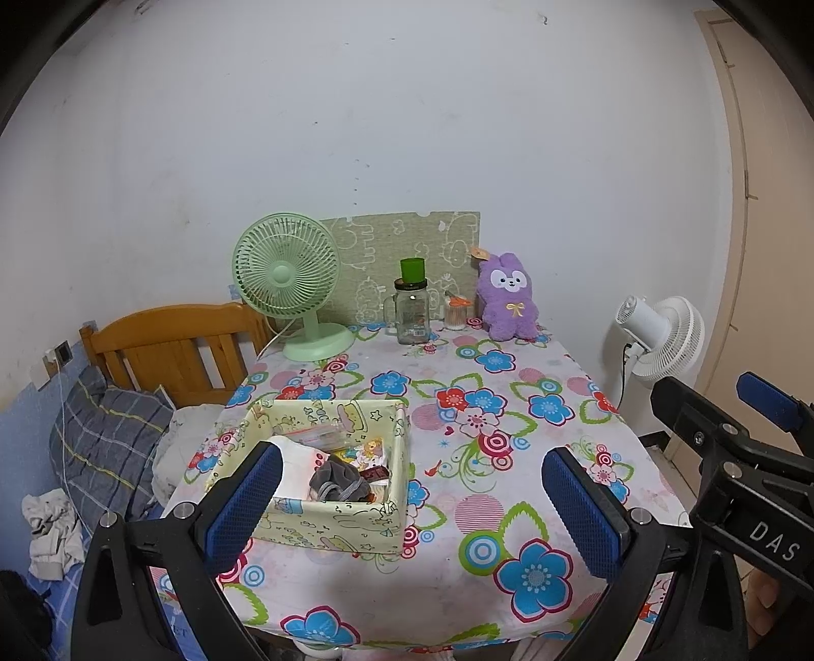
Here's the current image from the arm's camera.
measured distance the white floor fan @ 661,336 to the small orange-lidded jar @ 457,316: 0.59 meters
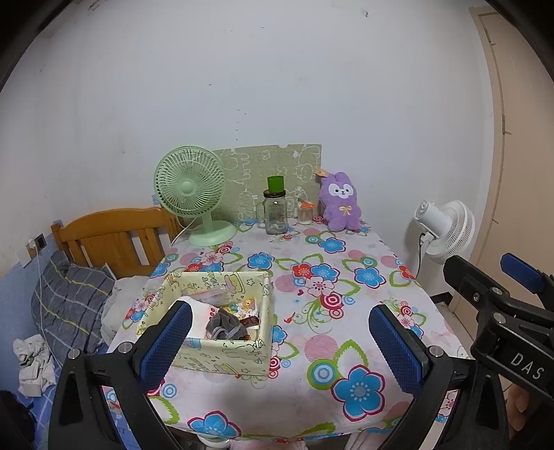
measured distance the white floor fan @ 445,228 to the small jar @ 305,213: 0.59 meters
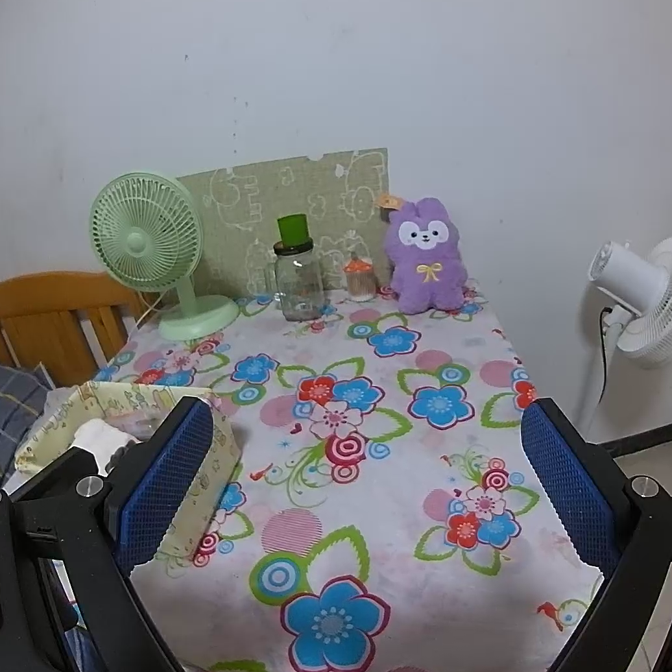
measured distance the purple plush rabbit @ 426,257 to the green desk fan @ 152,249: 0.47 meters
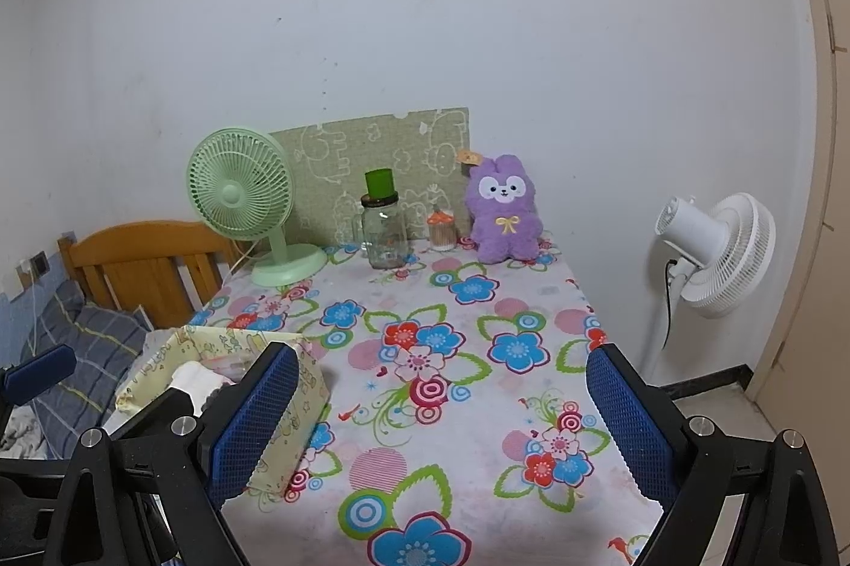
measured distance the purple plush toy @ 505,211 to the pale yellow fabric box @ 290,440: 0.53 meters
